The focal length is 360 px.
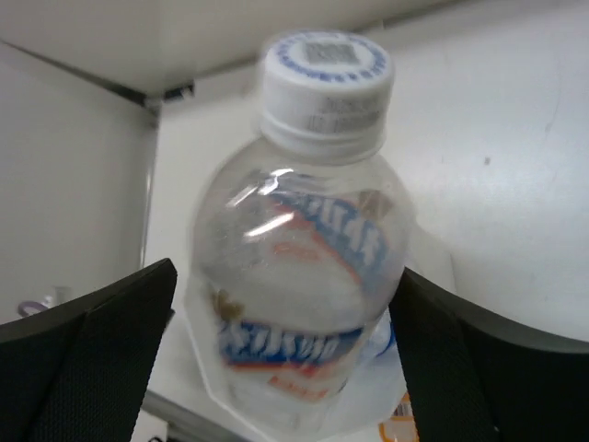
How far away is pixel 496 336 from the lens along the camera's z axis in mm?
74

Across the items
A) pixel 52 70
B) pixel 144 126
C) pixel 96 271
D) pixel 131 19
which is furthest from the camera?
pixel 144 126

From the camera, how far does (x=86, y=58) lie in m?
0.73

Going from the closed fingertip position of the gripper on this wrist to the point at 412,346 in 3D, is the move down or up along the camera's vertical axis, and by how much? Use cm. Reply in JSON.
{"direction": "down", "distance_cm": 2.3}

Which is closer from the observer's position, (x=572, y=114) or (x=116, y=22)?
(x=572, y=114)

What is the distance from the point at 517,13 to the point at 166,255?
75.0 cm

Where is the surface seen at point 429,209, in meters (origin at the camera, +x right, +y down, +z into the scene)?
(0.185, -0.024, 0.495)

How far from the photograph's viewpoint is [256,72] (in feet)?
2.29

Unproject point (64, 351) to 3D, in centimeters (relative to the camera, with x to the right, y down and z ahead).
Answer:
(-5.1, 2.8, 7.9)

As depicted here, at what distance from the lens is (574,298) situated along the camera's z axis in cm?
39.8

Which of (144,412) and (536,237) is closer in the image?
(536,237)

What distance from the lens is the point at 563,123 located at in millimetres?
417

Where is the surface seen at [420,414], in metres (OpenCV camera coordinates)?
(0.039, 0.059, 0.112)

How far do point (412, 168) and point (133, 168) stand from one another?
709 mm

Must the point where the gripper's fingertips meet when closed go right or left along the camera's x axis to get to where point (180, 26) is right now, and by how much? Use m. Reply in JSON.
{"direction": "left", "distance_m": 0.186}

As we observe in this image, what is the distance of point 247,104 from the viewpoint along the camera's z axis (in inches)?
27.69

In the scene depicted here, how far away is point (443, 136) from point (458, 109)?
0.04 meters

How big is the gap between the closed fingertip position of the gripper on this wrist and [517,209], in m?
0.40

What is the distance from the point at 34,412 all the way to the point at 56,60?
35.25 inches

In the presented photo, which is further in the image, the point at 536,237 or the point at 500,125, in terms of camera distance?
the point at 500,125

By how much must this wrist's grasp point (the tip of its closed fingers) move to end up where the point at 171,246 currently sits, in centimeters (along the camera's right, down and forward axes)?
(-26.6, 2.7, 64.5)

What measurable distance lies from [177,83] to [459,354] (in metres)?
0.89

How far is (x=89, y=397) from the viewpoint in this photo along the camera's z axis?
0.09 meters

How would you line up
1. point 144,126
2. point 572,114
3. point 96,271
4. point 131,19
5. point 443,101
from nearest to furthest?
point 572,114 < point 443,101 < point 131,19 < point 96,271 < point 144,126

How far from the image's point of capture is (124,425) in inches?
4.24

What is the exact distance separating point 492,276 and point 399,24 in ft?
1.29

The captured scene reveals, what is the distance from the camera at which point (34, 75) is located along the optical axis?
28.22 inches
